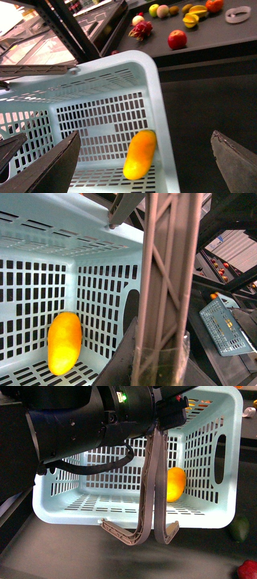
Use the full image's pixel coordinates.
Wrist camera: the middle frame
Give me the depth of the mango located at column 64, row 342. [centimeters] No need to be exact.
29 cm.
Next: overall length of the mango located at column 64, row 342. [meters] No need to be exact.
0.11 m.
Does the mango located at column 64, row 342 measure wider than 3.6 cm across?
Yep.
